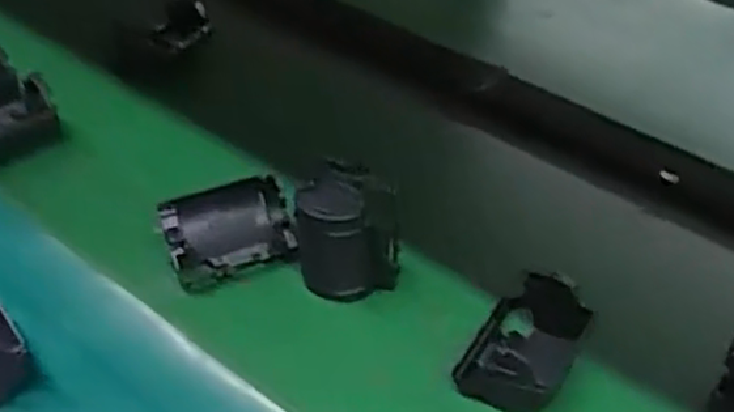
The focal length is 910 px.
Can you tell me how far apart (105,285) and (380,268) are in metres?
0.147

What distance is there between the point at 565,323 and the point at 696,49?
0.378 m

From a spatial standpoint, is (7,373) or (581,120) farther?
(581,120)

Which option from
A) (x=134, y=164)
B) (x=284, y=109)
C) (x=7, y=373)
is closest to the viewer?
(x=7, y=373)

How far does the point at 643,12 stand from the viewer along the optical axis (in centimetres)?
77.6

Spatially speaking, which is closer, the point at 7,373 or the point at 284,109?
the point at 7,373

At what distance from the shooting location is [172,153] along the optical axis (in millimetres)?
613

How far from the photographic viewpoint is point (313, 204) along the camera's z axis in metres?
0.473

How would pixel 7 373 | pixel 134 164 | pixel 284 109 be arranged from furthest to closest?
pixel 284 109 > pixel 134 164 > pixel 7 373

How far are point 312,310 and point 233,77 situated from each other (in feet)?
0.823

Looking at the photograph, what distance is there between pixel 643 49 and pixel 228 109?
348 mm

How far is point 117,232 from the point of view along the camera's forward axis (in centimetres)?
56.5

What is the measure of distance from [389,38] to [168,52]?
0.184m

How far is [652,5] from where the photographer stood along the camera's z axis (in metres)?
0.779

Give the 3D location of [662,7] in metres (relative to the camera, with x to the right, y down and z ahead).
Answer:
(0.249, -0.166, 0.773)

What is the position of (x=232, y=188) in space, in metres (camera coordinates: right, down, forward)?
(-0.080, -0.009, 0.545)

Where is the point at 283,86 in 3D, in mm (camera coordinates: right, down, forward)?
(-66, -93, 736)

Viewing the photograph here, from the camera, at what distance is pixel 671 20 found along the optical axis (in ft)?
2.504

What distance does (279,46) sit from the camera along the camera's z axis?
772mm

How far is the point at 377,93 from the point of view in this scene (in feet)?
2.360

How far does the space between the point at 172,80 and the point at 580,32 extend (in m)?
0.351

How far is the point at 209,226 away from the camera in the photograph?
536 millimetres
